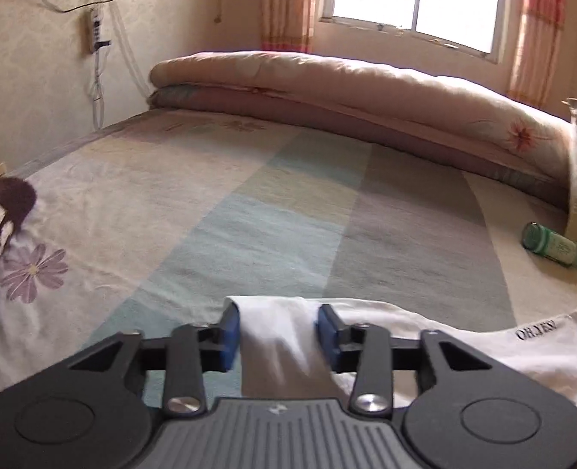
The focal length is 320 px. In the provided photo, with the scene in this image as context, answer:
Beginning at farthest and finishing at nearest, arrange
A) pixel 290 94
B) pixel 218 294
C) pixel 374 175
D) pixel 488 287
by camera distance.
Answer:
1. pixel 290 94
2. pixel 374 175
3. pixel 488 287
4. pixel 218 294

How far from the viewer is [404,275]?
36.3 cm

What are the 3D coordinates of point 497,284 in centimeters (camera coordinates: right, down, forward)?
(28.6, 6.7, 36.3)

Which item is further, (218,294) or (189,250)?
(189,250)

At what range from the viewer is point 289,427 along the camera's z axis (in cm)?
5.5

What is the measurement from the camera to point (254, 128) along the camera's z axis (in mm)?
754

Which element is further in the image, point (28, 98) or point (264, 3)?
point (264, 3)

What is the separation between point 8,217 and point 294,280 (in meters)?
0.387

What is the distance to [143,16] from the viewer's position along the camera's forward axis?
1.284 meters

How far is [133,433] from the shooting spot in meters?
0.047

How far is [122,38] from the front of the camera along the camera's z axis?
1218 mm

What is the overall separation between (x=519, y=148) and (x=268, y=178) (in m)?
0.602

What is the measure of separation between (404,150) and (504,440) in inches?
30.97

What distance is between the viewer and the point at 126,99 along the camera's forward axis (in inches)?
55.32

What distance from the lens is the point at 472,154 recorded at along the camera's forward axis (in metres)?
0.681

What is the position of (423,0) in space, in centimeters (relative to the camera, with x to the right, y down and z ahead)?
(106.2, -180.4, 181.0)

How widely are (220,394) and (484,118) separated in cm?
74.5

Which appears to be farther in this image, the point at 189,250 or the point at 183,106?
the point at 183,106

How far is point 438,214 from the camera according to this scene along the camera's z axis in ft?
1.633

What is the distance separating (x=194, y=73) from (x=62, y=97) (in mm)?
729

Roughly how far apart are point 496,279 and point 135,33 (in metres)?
1.801

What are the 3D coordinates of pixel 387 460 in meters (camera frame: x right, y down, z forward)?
(0.018, 0.040, 0.044)

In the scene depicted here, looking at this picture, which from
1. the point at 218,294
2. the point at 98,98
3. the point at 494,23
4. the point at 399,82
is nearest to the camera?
the point at 218,294
